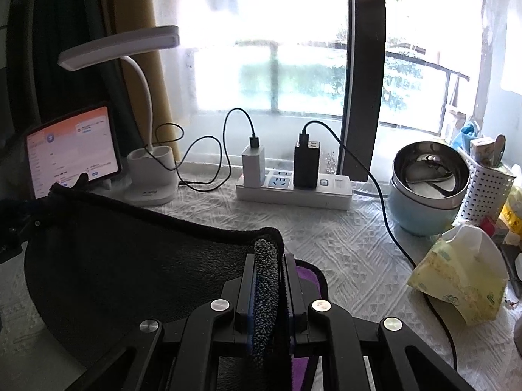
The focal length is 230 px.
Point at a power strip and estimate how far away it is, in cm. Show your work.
Pixel: (333, 191)
Endpoints: (236, 183), (352, 193)
Span in the image = √((352 − 236)² + (193 − 183)²) = 116 px
Physical span ≈ 19.0 cm
Distance = focal length × physical span ÷ span in the image = 230 × 19.0 ÷ 116 = 37.7 cm
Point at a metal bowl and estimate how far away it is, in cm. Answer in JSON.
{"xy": [423, 166], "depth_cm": 28.7}
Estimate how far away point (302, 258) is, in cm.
27.8
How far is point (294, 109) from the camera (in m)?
0.515
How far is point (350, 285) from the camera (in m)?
0.238
